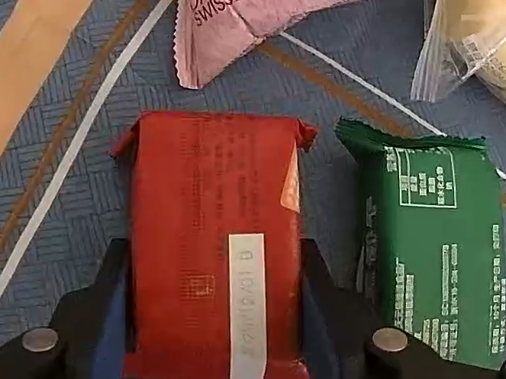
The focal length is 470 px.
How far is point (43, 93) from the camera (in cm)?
13.9
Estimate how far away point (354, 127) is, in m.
0.140
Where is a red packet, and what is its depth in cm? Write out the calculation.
Position in the image: (217, 181)
Edges: (131, 247), (299, 253)
Span in pixels = sqrt((299 - 131)^2 + (253 - 247)^2) = 168 px
Actual span ≈ 3.8 cm
Depth = focal length * actual span / span in pixels = 470 * 3.8 / 168 = 10.6 cm
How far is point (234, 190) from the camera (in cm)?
10.9
